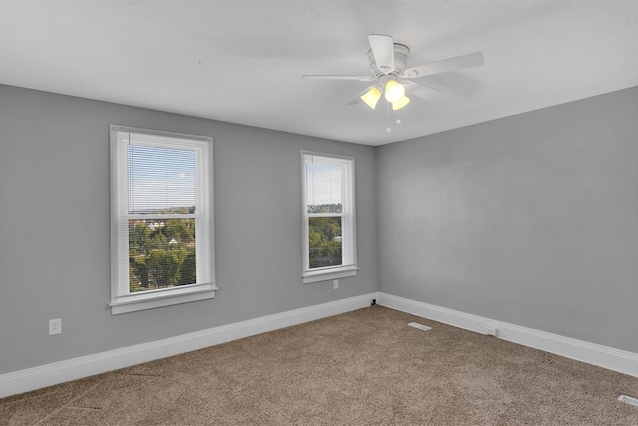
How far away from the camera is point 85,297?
9.65 feet

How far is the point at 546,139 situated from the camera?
338 centimetres

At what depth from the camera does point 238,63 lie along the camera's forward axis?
2327mm

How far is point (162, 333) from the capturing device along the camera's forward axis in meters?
3.31

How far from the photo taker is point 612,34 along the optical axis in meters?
2.01

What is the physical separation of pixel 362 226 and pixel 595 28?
3447mm

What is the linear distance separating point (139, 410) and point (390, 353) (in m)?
2.13

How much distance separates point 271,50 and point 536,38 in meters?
1.56

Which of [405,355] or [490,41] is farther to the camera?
[405,355]

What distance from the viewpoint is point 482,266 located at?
12.9 ft

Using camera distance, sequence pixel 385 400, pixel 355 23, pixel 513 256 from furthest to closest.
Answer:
pixel 513 256, pixel 385 400, pixel 355 23

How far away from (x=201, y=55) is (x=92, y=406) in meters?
2.51

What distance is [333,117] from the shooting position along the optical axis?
142 inches

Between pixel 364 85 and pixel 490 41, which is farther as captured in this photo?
pixel 364 85

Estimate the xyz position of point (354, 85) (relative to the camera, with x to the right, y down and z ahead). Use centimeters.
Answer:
(28, -100, 274)

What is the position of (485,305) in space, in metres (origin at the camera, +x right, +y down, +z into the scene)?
(1.85, 1.03, 3.90)

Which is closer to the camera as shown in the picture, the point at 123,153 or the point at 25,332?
the point at 25,332

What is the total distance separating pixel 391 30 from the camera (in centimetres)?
191

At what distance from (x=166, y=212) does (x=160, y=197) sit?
0.16 metres

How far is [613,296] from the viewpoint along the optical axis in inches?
118

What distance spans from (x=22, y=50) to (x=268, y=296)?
3.00m

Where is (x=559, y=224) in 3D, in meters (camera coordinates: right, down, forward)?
(2.27, 0.11, 3.31)

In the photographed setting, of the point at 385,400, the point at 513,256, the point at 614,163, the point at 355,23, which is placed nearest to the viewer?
the point at 355,23
